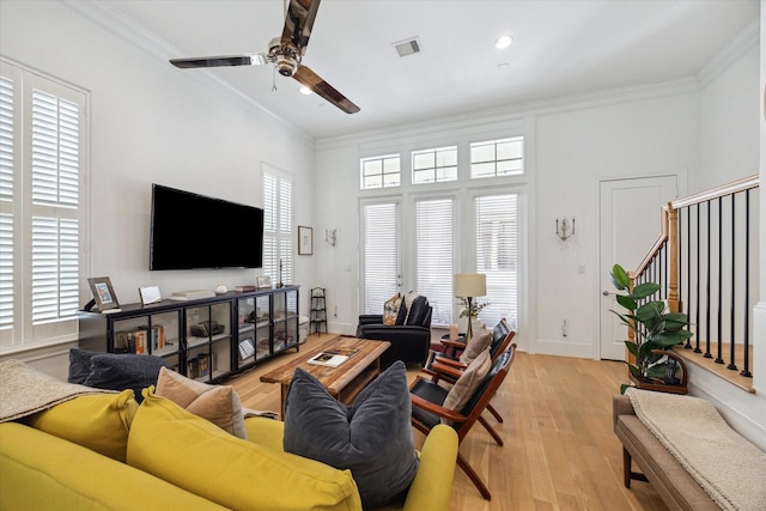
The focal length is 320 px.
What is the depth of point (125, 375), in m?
1.45
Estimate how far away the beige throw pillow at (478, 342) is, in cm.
264.8
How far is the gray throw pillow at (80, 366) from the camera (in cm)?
157.4
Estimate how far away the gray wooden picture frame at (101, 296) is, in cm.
248.8
